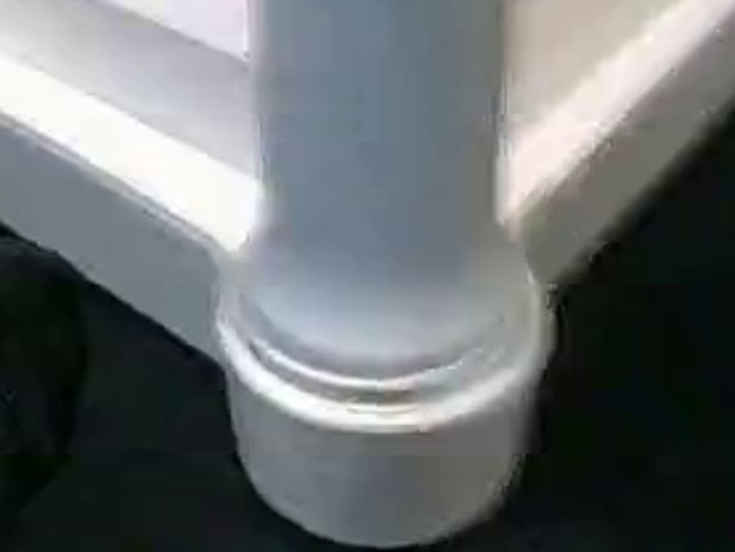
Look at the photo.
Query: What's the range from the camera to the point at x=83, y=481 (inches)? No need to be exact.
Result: I'd estimate 8 in.
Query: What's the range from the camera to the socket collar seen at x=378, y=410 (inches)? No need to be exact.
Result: I'd estimate 7 in.
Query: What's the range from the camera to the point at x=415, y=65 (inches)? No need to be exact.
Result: I'd estimate 6 in.
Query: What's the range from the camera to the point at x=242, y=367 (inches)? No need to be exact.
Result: I'd estimate 7 in.
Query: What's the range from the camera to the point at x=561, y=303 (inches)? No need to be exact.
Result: I'd estimate 10 in.
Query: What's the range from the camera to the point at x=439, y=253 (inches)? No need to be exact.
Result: I'd estimate 6 in.
